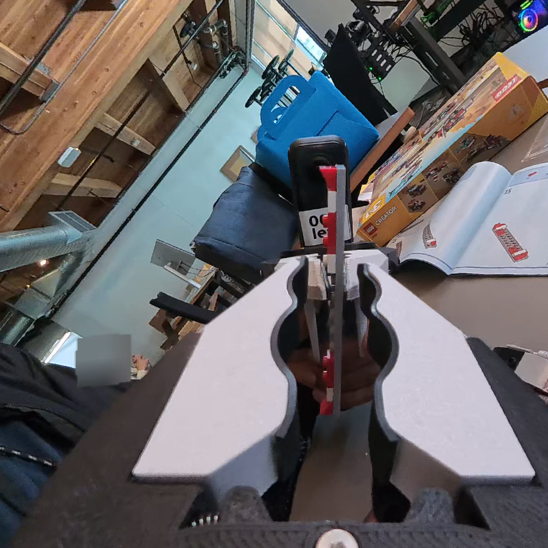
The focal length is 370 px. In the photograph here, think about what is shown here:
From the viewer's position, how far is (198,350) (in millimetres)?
93

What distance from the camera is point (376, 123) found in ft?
4.70

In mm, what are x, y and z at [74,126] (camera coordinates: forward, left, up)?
(4652, 2054, 1574)

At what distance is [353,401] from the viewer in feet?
0.87

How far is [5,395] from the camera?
37.5 centimetres

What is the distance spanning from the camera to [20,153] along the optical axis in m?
4.65

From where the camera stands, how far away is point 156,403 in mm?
80

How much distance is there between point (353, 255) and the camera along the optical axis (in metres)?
0.22

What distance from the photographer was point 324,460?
31.5 cm

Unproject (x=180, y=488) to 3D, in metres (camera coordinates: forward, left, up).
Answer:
(0.063, 0.014, -0.036)

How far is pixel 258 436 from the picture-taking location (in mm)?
69

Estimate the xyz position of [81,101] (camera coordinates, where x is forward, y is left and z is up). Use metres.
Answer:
(4.625, 1.965, 1.835)
